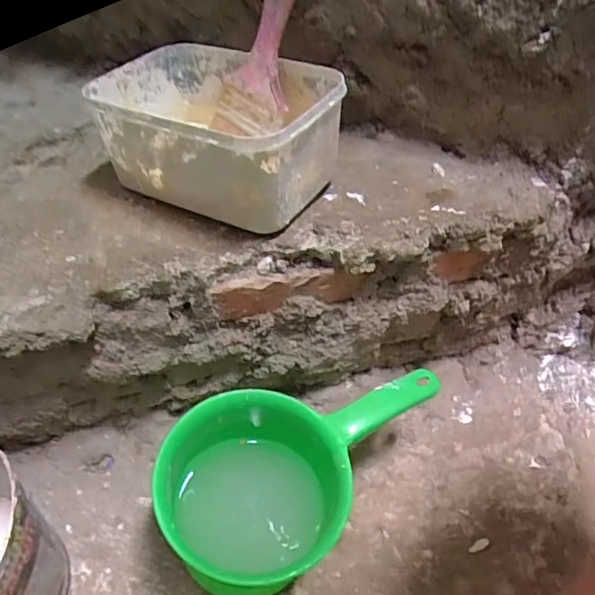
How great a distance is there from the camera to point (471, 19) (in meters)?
0.426

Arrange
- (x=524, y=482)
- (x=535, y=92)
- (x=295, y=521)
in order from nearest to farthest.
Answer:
(x=295, y=521) → (x=535, y=92) → (x=524, y=482)

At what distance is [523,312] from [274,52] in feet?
1.187

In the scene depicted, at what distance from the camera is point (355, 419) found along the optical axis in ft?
1.323

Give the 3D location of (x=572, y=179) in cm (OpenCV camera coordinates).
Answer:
(24.9, -10.7, 46.6)

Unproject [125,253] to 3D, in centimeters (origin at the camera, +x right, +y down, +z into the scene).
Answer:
(-13.5, -3.5, 40.4)

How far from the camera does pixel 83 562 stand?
0.428 metres

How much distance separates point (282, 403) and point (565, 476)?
29.9 centimetres

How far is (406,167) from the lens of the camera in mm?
484

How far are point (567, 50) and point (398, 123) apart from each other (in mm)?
154

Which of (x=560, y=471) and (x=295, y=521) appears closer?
(x=295, y=521)

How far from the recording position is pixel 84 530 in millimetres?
447

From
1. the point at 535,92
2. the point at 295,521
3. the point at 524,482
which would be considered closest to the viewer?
the point at 295,521

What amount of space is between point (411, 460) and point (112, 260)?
0.338m

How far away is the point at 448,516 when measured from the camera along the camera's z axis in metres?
0.472

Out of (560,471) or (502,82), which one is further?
(560,471)

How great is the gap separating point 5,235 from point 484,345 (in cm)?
47.7

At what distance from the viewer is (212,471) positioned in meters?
0.424

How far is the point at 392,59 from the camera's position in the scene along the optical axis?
462 mm

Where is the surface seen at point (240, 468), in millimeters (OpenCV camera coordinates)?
(-47, 142, 428)

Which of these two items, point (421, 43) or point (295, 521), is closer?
point (295, 521)

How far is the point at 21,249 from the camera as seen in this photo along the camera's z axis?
0.398 m

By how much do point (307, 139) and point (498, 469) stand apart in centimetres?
36.5
